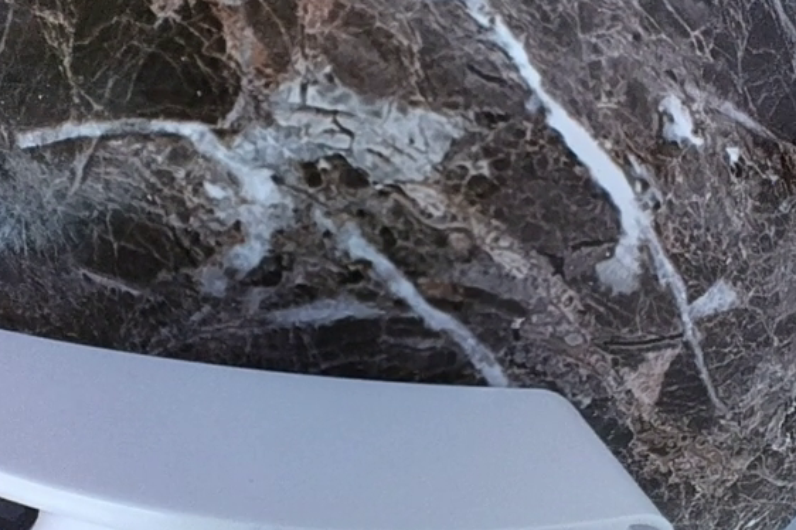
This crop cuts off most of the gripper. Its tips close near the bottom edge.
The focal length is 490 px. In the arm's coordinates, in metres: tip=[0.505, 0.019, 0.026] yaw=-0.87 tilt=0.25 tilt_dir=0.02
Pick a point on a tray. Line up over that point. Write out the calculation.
Tray: pixel (334, 454)
Where the gripper would land: (417, 496)
Error right in the picture ≈ -0.016 m
Error up in the picture ≈ 0.033 m
Picture right, in the arm's axes = (cos(yaw), sin(yaw)) = (cos(-0.87), sin(-0.87)) = (0.645, -0.764)
Picture up, in the arm's axes = (-sin(yaw), cos(yaw)) = (0.764, 0.645)
Move = error right * picture right + error up * picture up = -0.016 * (0.645, -0.764) + 0.033 * (0.764, 0.645) = (0.015, 0.034) m
New position = tip + move = (0.505, 0.019) + (0.015, 0.034) = (0.520, 0.053) m
Length of the move = sqrt(0.015^2 + 0.034^2) = 0.037 m
Already lined up (within 0.02 m)? 0.037 >= 0.02, so no
